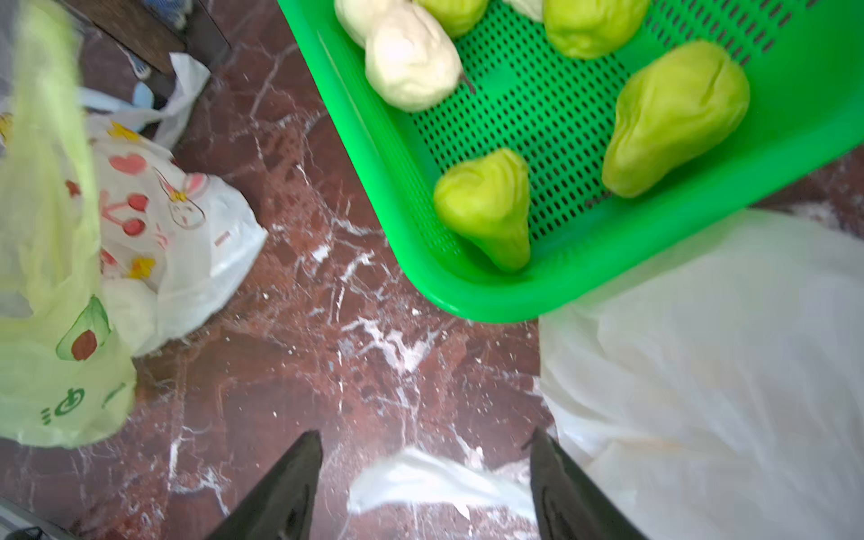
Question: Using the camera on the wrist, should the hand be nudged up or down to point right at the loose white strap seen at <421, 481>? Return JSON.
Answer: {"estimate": "down"}

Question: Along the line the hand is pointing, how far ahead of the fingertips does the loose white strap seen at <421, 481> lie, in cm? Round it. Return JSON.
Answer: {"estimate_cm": 9}

